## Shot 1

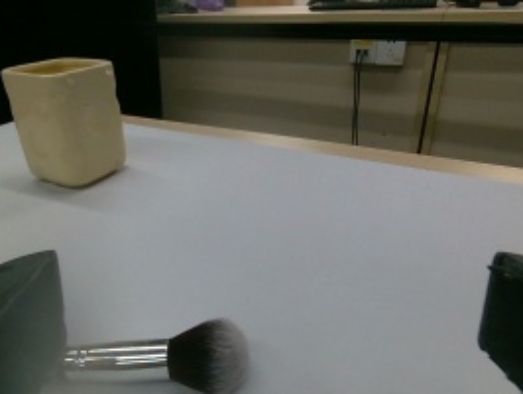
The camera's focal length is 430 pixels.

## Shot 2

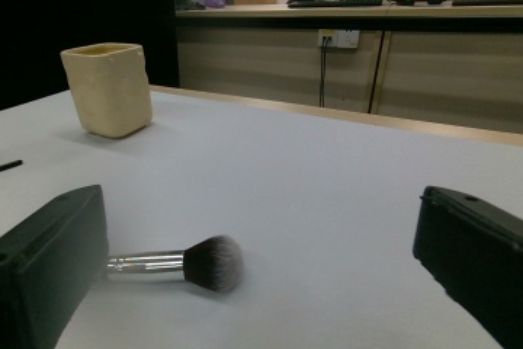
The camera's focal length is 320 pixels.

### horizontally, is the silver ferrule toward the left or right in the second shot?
left

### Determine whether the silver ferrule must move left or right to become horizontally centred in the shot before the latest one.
right

